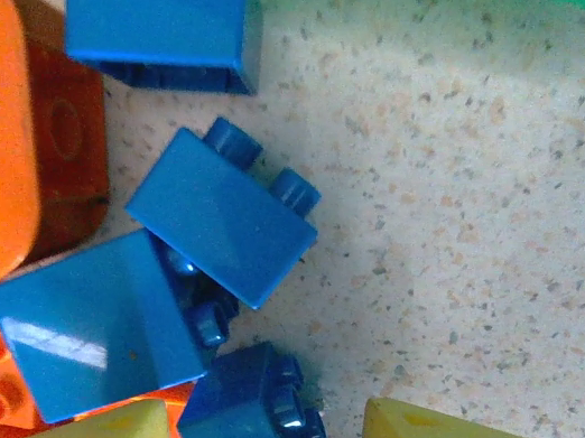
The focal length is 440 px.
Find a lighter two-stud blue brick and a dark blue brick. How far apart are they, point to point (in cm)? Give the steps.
Lighter two-stud blue brick: at (222, 219), depth ≈ 8.0 cm
Dark blue brick: at (250, 432), depth ≈ 8.8 cm
Offset in the image plane ≈ 4.3 cm
Depth offset = 8.8 - 8.0 = 0.8 cm
Straight-line distance = √(offset in the image plane² + depth offset²) = √(4.3² + 0.8²) = 4.4 cm
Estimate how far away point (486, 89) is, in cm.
10.0
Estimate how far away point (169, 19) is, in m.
0.07
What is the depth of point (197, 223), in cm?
8.1
